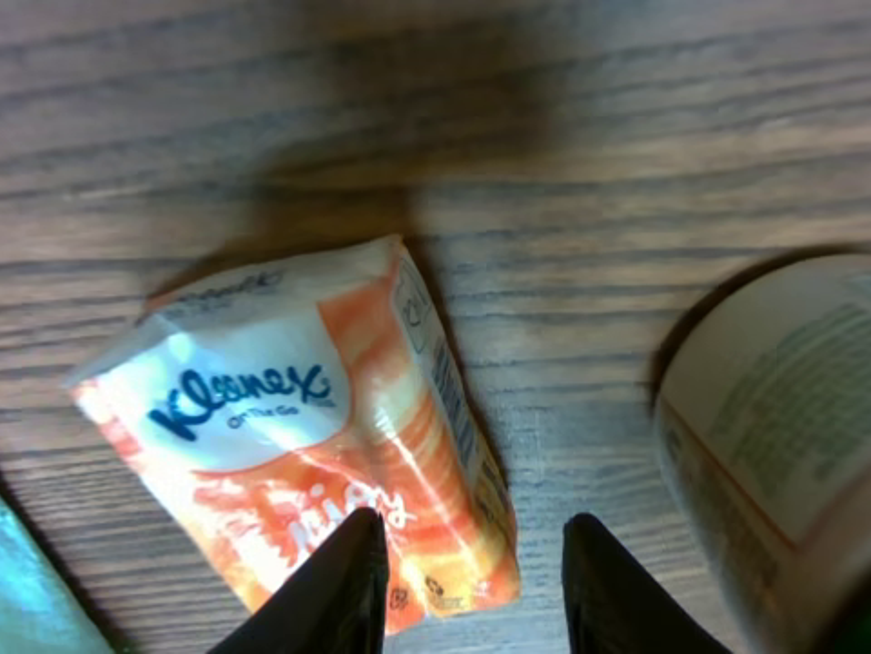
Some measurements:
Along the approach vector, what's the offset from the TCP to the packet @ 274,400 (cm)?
0.7

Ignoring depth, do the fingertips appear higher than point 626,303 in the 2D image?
No

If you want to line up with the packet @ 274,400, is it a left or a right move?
left

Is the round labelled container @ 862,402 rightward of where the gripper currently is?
Yes

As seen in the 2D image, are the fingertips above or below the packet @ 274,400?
Below

